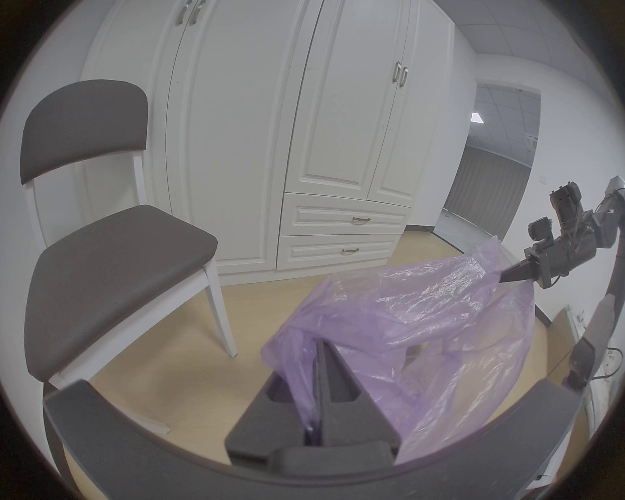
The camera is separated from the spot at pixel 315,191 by 64 centimeters.
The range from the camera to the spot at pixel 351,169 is 65 centimeters.
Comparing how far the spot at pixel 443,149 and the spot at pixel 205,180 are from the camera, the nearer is the spot at pixel 205,180.
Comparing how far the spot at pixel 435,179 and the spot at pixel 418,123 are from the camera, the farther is the spot at pixel 435,179.
